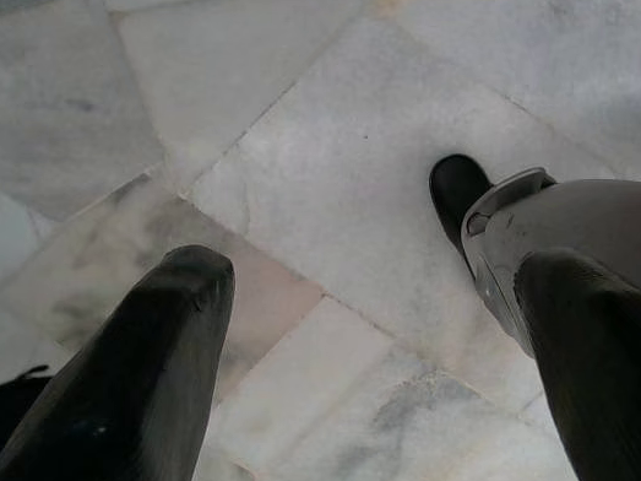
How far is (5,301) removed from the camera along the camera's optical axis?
29.87 inches

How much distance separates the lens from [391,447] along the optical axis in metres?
0.682

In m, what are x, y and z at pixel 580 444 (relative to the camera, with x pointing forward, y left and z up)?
(0.078, -0.042, -0.033)

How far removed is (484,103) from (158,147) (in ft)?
1.359

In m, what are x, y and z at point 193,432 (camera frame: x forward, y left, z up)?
(0.079, 0.020, -0.030)

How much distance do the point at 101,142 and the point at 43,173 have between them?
0.333 ft

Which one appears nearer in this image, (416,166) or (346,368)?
(416,166)

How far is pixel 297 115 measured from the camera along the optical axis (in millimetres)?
615

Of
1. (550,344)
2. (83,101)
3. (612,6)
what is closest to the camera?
(550,344)

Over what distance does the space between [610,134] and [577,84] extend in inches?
2.79

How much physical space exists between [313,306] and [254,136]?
0.232m

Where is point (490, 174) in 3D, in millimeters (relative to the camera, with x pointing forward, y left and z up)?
(591, -207, 79)

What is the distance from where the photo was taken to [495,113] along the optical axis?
57.7 centimetres

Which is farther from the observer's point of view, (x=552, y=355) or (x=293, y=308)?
(x=293, y=308)

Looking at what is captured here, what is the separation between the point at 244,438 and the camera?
72.2cm

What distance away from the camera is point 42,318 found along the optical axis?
750 millimetres

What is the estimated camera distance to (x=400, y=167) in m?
0.606

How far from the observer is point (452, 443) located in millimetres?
665

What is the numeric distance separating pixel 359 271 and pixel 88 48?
0.450 m

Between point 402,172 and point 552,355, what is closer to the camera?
point 552,355

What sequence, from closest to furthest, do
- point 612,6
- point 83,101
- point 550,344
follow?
point 550,344 → point 612,6 → point 83,101

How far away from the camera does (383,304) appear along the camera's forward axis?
0.641 meters

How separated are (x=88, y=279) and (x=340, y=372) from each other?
0.379 meters
